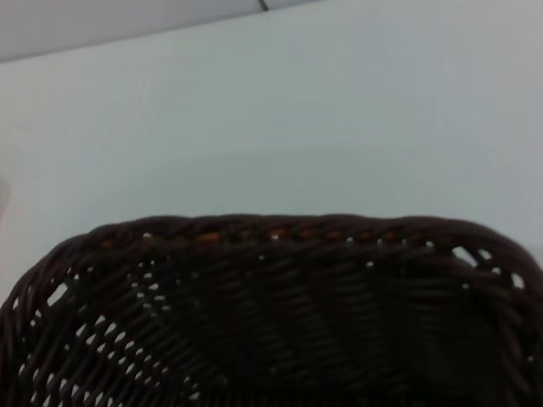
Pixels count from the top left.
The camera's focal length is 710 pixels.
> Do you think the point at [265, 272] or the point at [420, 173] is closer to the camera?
point at [265, 272]
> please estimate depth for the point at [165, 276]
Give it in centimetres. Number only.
25.9
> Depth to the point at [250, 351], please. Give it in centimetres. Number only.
28.7
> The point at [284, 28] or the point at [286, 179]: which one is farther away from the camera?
point at [284, 28]
